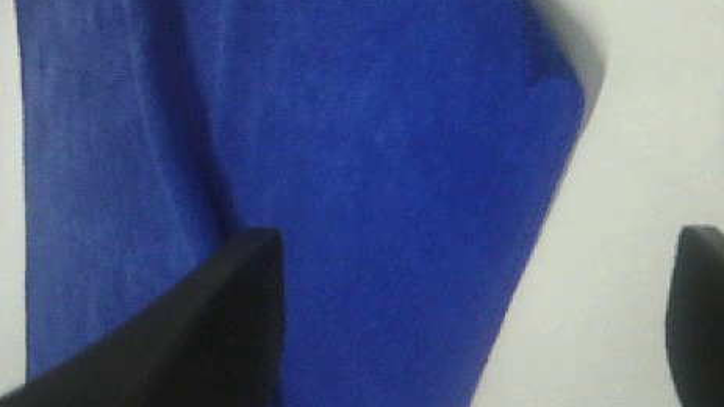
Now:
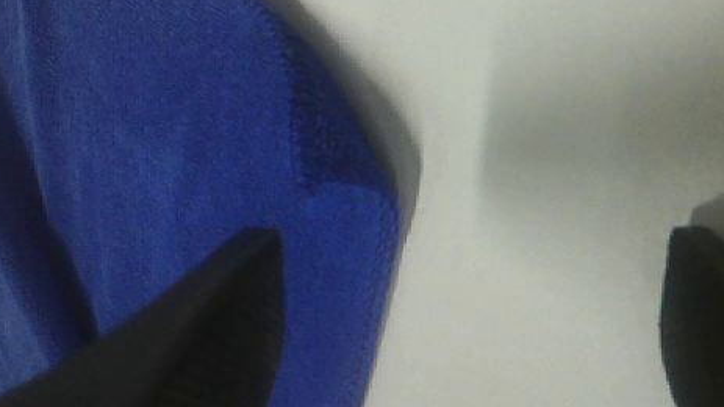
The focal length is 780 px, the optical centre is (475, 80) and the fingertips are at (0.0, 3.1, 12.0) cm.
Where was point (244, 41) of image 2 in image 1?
out of view
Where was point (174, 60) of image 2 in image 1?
[388, 9]
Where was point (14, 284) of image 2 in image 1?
[176, 192]
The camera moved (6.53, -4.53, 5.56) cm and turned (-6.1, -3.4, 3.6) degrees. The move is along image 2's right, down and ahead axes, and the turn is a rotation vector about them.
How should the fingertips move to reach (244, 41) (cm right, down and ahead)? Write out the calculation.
In image 1: out of view, so can't triangulate
Estimated depth ≈ 18.8 cm
Right of the camera = (x − centre x) × depth / focal length = (244 − 475) × 18.8 / 780 = -5.6 cm
Down from the camera = (y − centre y) × depth / focal length = (41 − 80) × 18.8 / 780 = -0.9 cm
Offset = (right, down, depth) − fingertips = (-5.6, -0.9, 18.8) − (0.0, 3.1, 12.0) = (-5.6, -4.0, 6.8) cm
Would closing now pinch that exact spot? no
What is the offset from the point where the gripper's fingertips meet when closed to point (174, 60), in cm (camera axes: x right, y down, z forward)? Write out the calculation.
In image 1: (388, 9)
Lens distortion: small
With the camera's turn undone = (388, 9) rotated by (6.1, 3.4, -3.6) degrees = (427, -71)
Parallax in x = 427 − 174 = 253 px
Pixels from centre = 427 − 475 = -48 px
Depth = (focal length × move right − pixels from centre × move ahead) / parallax = (780 × 6.53 − (-48) × 5.56) / 253 = (5093.4 − (-266.88)) / 253 = 5360.28 / 253 = 21.2 cm
Right of the camera = (x − centre x) × depth / focal length = (174 − 475) × 21.2 / 780 = -8.2 cm
Down from the camera = (y − centre y) × depth / focal length = (60 − 80) × 21.2 / 780 = -0.5 cm
Offset = (right, down, depth) − fingertips = (-8.2, -0.5, 21.2) − (0.0, 3.1, 12.0) = (-8.2, -3.6, 9.2) cm
Would closing now pinch that exact spot? no
